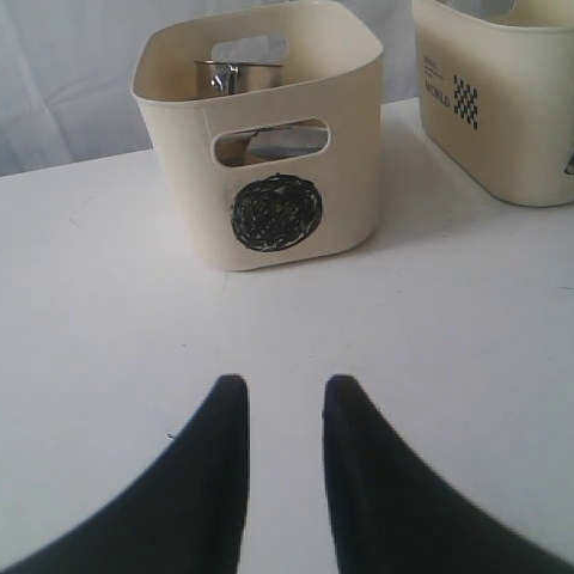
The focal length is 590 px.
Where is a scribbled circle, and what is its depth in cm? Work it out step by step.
Pixel: (278, 208)
Edges: (233, 228), (320, 198)
Apparent size = sqrt((320 - 233)**2 + (228 - 198)**2) = 92 px
Physical size ~ 7.2 cm
Depth = focal length * physical size / apparent size = 590 * 7.2 / 92 = 46.2 cm
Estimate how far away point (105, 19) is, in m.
0.729
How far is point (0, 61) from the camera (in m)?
0.742
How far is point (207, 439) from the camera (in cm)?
9.5
